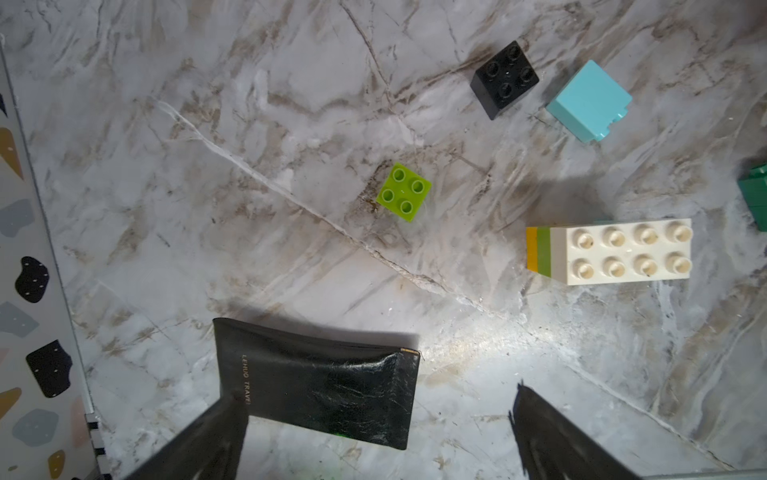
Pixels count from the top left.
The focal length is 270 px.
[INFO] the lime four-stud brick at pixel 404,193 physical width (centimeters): 3.2
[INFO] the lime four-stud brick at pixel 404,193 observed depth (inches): 7.9
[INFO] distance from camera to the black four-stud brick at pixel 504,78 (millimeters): 186
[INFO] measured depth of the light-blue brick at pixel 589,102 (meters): 0.184
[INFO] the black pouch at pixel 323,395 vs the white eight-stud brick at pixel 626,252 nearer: white eight-stud brick
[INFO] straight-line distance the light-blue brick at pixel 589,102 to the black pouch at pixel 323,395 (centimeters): 28.6
